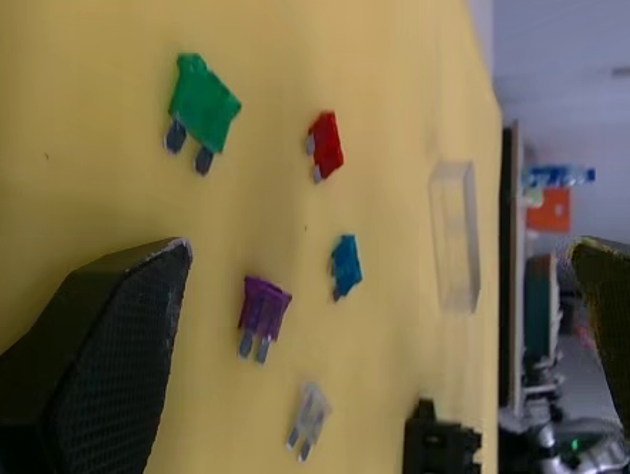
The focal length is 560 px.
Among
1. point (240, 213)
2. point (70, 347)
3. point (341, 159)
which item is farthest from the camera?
point (341, 159)

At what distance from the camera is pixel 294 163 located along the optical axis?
165 millimetres

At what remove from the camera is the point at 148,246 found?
9.9cm

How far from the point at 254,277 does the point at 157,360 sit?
5.7 cm

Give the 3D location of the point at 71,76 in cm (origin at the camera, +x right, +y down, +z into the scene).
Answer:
(-3.9, -2.6, 8.8)

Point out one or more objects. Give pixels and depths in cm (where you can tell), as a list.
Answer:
- green fuse [203, 110]: 11.6 cm
- grey fuse [310, 416]: 17.6 cm
- red fuse [324, 143]: 17.8 cm
- clear cover [455, 236]
- purple fuse [264, 309]: 14.1 cm
- teal fuse [345, 263]: 19.8 cm

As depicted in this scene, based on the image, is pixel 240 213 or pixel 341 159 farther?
pixel 341 159

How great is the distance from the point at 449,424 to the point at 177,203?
0.230 metres

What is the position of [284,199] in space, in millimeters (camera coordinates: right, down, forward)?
(-9, -11, 159)

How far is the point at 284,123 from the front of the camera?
15.8cm

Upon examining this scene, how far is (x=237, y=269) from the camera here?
0.135 metres

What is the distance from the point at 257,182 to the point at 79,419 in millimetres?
89

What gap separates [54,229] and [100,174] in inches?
0.51

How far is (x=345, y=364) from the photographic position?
8.12 inches

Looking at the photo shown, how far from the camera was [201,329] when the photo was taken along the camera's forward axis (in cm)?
12.1

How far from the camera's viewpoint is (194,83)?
11.2 centimetres

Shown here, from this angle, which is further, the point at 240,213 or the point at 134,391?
the point at 240,213

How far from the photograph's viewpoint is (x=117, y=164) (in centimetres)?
9.8
